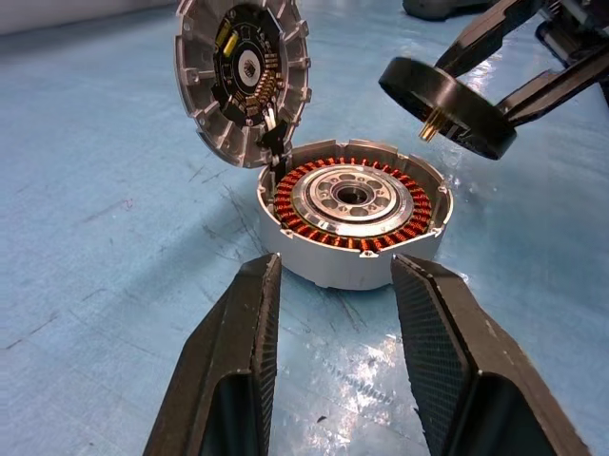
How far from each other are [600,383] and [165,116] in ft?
1.061

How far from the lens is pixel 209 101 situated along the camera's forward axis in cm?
15.7

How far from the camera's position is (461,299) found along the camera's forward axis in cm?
7.3

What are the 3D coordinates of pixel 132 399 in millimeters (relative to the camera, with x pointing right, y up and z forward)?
(-61, -61, 135)

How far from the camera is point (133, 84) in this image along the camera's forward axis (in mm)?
360

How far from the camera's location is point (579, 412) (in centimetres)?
13.6

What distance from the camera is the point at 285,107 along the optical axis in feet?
0.666

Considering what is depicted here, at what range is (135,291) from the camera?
173mm

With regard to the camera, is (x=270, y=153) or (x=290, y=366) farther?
(x=270, y=153)

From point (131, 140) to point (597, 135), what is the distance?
37.0cm

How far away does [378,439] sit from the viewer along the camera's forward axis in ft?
0.415

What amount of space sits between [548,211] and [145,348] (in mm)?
232

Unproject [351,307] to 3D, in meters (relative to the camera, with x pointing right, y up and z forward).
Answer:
(0.022, -0.035, 0.168)

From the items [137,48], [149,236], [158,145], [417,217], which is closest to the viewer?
[417,217]

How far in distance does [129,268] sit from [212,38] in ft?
0.369

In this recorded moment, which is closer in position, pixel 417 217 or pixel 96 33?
pixel 417 217

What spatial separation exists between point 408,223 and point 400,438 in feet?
0.296

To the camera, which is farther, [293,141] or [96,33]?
[96,33]

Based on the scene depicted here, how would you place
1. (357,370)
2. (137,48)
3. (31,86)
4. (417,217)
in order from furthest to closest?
(137,48) > (31,86) > (417,217) > (357,370)

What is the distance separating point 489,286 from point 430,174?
0.063 meters

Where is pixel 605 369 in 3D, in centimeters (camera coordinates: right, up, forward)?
(12.1, -5.6, 14.9)

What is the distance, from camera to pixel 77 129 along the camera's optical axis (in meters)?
0.290

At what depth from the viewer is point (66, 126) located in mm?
294
